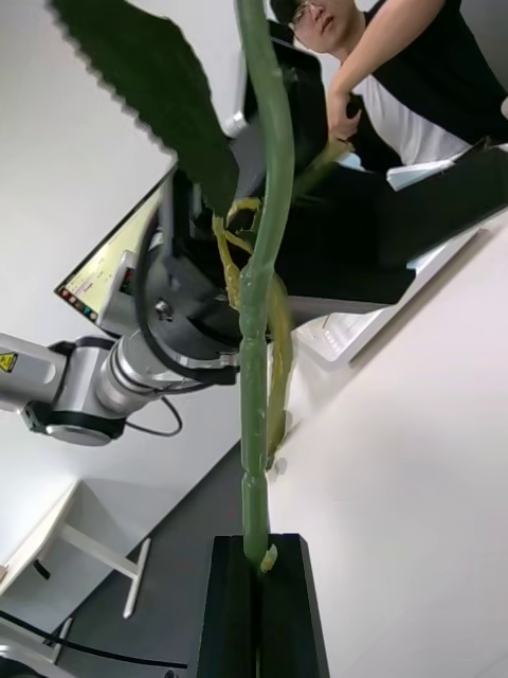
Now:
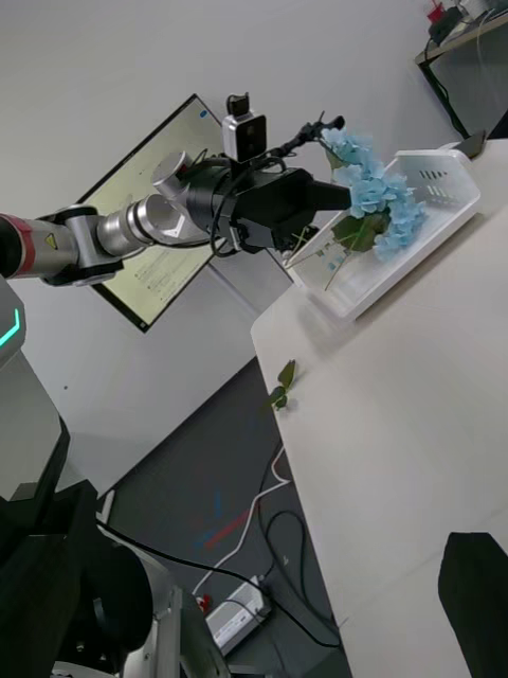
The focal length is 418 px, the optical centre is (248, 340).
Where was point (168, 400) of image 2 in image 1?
[199, 444]
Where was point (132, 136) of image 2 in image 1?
[145, 184]
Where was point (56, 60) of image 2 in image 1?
[70, 123]
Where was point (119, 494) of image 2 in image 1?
[154, 543]
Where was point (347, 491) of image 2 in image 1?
[327, 588]
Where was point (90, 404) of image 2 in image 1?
[121, 450]
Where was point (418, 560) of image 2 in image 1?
out of view
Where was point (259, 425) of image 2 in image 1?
hidden
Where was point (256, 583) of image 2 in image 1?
hidden
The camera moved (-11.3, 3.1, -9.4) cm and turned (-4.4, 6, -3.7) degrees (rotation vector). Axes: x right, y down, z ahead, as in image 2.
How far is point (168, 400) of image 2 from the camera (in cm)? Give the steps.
Same point in image 1: (199, 444)
Lens distortion: small
With the camera's turn undone = (199, 444) rotated by (4.4, -6, 3.7) degrees = (149, 407)
Disparity in x = 149 - 168 = -19 px
Pixels from centre = 149 - 248 = -99 px
Depth = (focal length × move right - pixels from centre × move ahead) / disparity = (418 × (-11.3) - (-99) × (-9.4)) / (-19) = (-4723.4 - 930.6) / (-19) = -5654 / (-19) = 297.6 cm
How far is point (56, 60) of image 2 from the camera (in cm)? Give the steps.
Same point in image 1: (70, 123)
Lens distortion: small
With the camera's turn undone = (70, 123) rotated by (4.4, -6, 3.7) degrees = (23, 54)
Disparity in x = 23 - 56 = -33 px
Pixels from centre = 23 - 248 = -225 px
Depth = (focal length × move right - pixels from centre × move ahead) / disparity = (418 × (-11.3) - (-225) × (-9.4)) / (-33) = (-4723.4 - 2115) / (-33) = -6838.4 / (-33) = 207.2 cm
